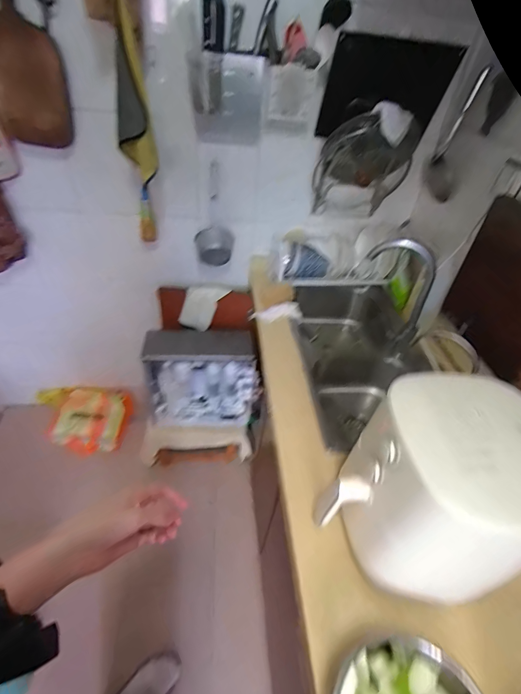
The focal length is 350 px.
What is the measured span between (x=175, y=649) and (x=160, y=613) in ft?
0.364

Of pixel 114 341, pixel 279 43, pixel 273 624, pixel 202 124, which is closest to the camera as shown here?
pixel 279 43

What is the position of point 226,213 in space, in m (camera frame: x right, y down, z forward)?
(-0.112, -0.443, 1.148)

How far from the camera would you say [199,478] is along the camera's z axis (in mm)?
1397

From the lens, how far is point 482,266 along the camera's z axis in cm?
88.1

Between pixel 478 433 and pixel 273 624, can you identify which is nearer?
pixel 478 433

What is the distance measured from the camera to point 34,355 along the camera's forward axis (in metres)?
1.622

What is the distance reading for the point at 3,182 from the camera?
103.4cm

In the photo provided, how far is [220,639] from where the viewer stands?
1.137 metres

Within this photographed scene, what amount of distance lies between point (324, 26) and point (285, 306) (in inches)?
28.00

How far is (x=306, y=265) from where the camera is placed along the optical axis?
1156 millimetres

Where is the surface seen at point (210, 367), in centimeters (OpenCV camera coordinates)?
(-18.0, 7.3, 124.8)

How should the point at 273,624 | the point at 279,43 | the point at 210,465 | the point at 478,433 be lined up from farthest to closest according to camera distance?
the point at 210,465 → the point at 273,624 → the point at 279,43 → the point at 478,433

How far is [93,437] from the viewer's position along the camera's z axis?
1530 mm

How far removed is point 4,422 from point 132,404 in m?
0.542

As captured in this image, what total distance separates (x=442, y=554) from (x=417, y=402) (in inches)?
7.91

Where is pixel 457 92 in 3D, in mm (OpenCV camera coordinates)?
(561, -726, 985)

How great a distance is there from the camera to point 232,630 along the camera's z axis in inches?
45.34

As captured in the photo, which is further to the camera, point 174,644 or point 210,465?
point 210,465

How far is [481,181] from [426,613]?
3.274ft

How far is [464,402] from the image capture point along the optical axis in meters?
0.505

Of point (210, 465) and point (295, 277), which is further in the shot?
point (210, 465)

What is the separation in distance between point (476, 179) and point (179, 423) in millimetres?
1283
